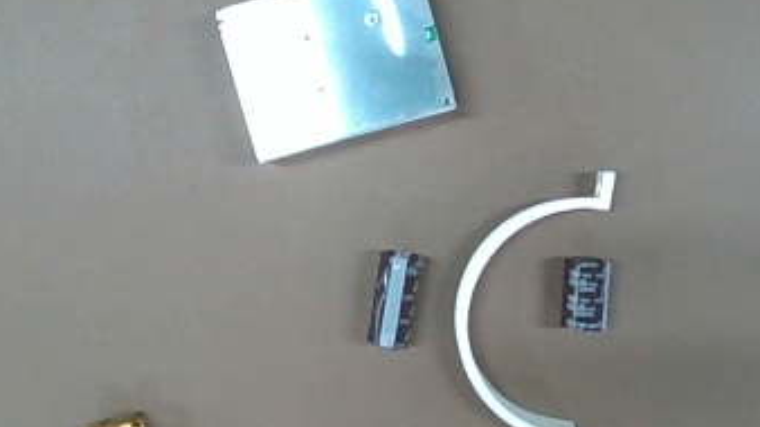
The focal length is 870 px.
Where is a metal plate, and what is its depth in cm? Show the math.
Location: (333, 57)
Edges: (237, 86), (437, 31)
Size in the image = √((437 - 237)² + (86 - 31)²) = 207 px
True size ≈ 12.9 cm
Distance = focal length · true size / size in the image = 870 · 12.9 / 207 = 54.2 cm
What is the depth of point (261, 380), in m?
0.603
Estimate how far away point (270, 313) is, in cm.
59.9
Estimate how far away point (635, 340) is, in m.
0.596
